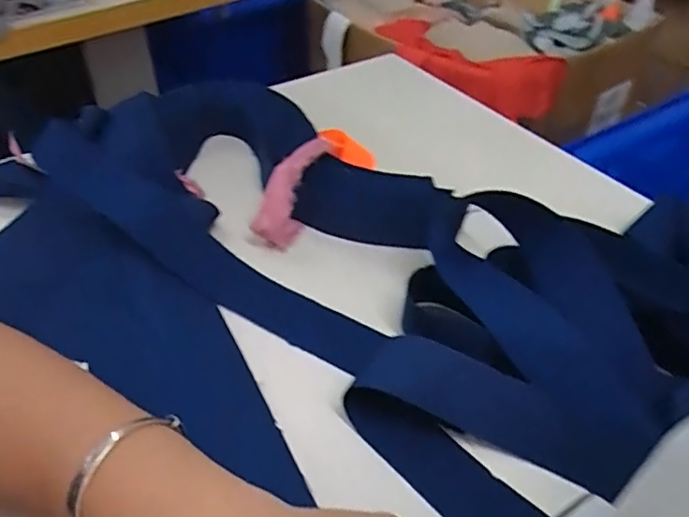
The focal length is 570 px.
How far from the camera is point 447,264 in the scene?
375 millimetres

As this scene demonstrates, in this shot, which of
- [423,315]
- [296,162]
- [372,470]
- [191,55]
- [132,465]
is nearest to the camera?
[132,465]

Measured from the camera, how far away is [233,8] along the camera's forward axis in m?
1.148

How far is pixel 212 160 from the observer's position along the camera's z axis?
0.535 m

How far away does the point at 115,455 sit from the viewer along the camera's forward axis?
0.241 meters

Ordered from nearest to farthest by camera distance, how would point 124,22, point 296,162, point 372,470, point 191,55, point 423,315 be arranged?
1. point 372,470
2. point 423,315
3. point 296,162
4. point 124,22
5. point 191,55

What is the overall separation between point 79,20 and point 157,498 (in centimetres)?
80.1

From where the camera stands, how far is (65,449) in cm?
25.6

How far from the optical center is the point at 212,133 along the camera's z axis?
54.6cm

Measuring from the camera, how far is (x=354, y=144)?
1.648 ft

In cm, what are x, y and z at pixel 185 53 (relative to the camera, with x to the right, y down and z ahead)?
(-31.1, -40.0, 108.9)

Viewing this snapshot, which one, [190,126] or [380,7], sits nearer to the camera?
[190,126]

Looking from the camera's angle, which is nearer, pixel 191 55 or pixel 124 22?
pixel 124 22

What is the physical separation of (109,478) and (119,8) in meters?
0.789

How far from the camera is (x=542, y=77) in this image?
920mm

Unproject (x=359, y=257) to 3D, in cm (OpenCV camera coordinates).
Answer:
(1.1, -0.1, 43.8)

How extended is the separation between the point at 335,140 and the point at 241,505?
0.332 meters

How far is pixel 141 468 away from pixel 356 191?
26.9 cm

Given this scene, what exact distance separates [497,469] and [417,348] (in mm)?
77

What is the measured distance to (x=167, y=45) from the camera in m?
1.007

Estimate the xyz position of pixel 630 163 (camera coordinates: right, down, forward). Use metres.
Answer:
(0.407, -0.136, 0.838)

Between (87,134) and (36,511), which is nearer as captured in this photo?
(36,511)

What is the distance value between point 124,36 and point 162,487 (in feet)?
2.828
